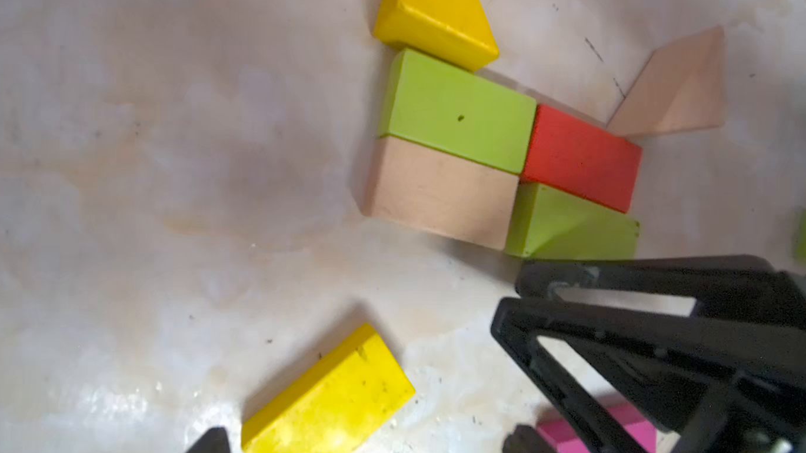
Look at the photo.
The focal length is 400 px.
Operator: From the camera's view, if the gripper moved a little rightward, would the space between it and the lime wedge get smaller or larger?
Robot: smaller
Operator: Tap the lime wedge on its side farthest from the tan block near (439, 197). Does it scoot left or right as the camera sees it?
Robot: left
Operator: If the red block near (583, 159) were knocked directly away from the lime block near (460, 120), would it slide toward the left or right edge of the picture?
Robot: right
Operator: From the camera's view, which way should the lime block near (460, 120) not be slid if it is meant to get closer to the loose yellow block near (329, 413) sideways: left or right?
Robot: right
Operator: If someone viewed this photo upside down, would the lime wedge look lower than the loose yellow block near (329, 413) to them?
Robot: yes
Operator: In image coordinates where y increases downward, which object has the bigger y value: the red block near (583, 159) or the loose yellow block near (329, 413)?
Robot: the loose yellow block
